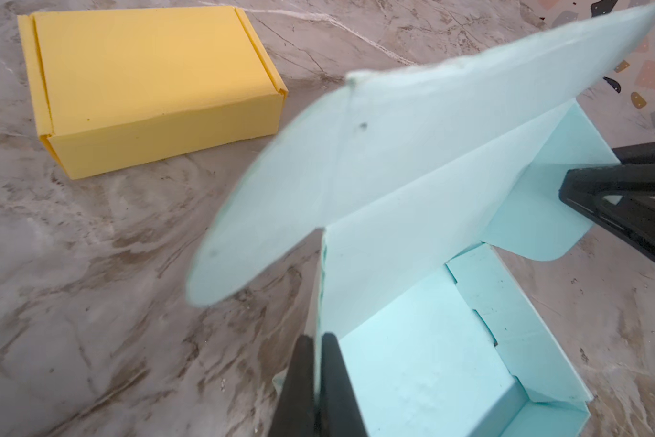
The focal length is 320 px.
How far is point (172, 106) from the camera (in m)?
0.21
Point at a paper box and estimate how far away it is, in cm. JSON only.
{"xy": [456, 342], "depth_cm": 21.1}
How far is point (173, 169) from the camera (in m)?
0.24
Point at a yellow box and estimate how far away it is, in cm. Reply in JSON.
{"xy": [151, 84], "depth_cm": 21.4}
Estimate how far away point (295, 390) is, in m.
0.07
